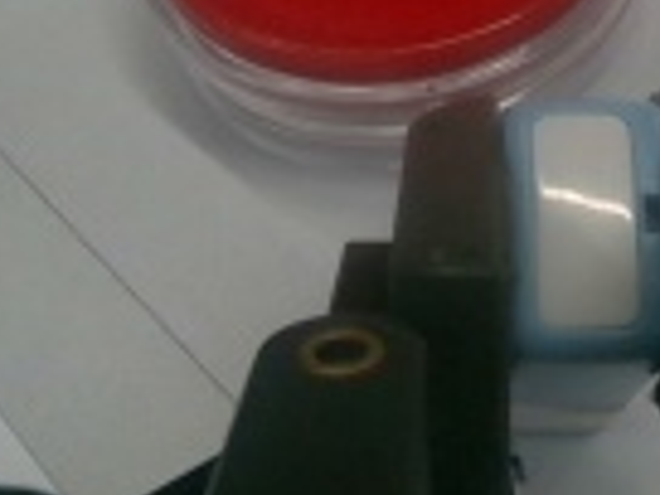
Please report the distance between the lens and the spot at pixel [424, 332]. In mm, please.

Somewhere near 76 millimeters.

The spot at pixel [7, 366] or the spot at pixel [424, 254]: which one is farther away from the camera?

The spot at pixel [7, 366], by depth.

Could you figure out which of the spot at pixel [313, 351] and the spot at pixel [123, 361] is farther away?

The spot at pixel [123, 361] is the farther one.

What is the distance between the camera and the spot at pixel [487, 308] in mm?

Depth: 75 millimeters.

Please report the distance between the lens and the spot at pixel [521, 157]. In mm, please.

Somewhere near 92 millimeters.

